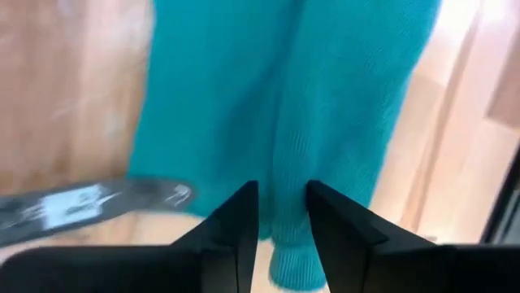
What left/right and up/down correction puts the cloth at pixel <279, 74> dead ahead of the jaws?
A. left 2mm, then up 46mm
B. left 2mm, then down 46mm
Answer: A.
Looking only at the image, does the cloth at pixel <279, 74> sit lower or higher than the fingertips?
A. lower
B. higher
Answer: B.
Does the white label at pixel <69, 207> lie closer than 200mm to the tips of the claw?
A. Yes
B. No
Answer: A.
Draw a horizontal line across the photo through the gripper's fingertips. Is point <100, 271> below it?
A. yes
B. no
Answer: A.
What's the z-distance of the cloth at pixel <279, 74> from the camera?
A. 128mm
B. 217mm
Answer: A.
